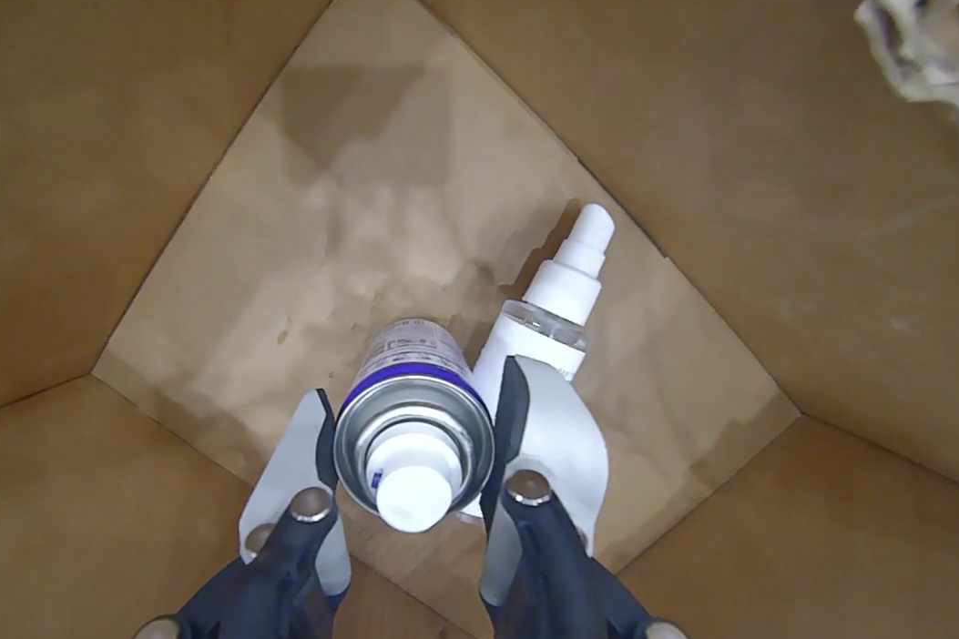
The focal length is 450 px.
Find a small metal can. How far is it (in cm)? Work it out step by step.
Position in the image: (414, 431)
Edges: (335, 458), (478, 396)
Size in pixels = √((478 − 335)² + (458 − 396)²) = 156 px
Actual size ≈ 3.7 cm
Distance from the camera = focal length × actual size / size in pixels = 450 × 3.7 / 156 = 10.7 cm
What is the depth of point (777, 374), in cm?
21.6
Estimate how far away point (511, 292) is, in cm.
21.0
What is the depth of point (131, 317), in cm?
21.2
